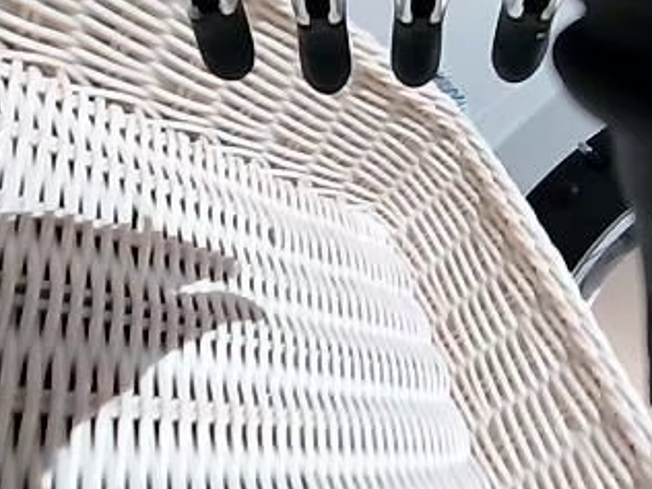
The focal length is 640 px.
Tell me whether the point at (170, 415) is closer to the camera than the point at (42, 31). Yep.
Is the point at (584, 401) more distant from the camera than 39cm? Nope.
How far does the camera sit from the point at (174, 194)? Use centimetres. 21.7
